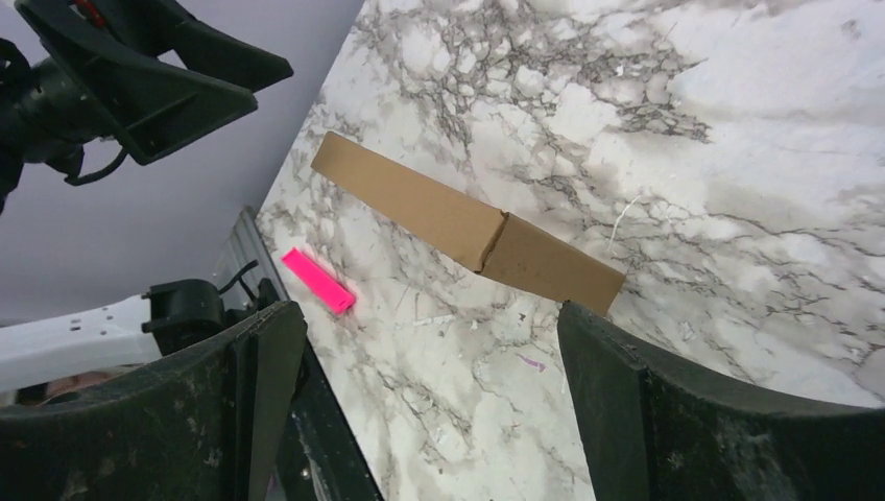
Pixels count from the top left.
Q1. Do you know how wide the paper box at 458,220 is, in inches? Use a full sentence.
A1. The width across the paper box at 458,220 works out to 1.2 inches.

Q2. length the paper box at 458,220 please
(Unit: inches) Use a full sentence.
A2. The estimated length of the paper box at 458,220 is 9.2 inches.

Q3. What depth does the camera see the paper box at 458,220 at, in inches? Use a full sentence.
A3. In camera coordinates, the paper box at 458,220 has a depth of 8.6 inches.

